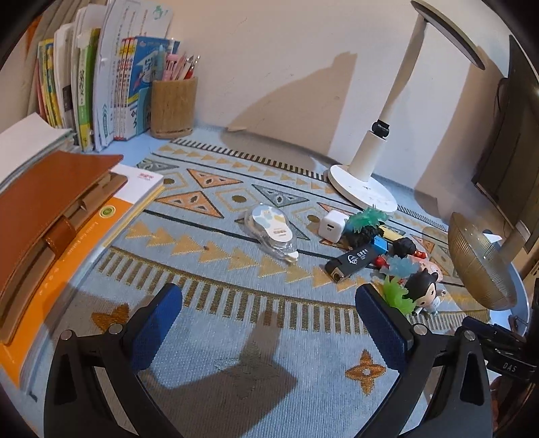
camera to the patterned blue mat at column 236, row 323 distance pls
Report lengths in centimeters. Roughly 14.1 centimeters.
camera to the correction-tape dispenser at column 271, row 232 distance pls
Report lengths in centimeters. Roughly 20.4 centimeters.
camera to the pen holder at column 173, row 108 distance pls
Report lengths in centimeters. Roughly 31.8 centimeters.
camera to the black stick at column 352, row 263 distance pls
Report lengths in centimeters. Roughly 20.6 centimeters.
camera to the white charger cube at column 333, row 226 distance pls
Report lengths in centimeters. Roughly 22.8 centimeters.
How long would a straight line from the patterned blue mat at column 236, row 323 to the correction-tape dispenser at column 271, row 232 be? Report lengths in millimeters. Looks like 95 millimeters.
